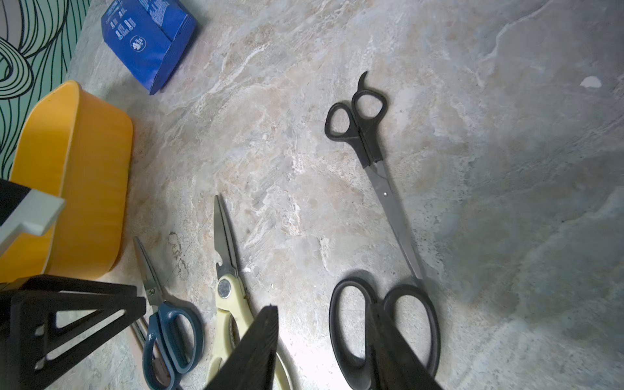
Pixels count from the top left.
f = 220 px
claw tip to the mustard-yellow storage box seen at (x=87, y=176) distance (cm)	32.0
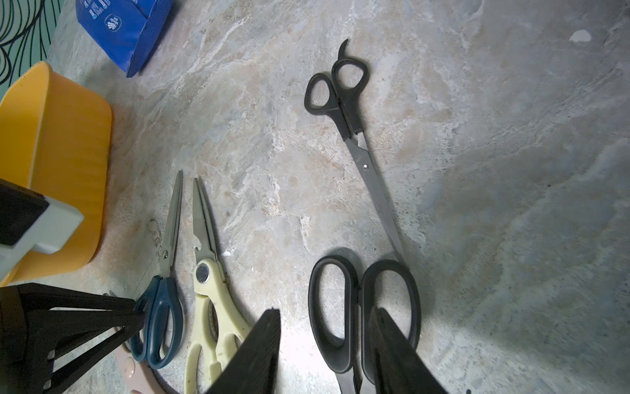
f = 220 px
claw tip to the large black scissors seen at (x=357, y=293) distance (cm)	5.2
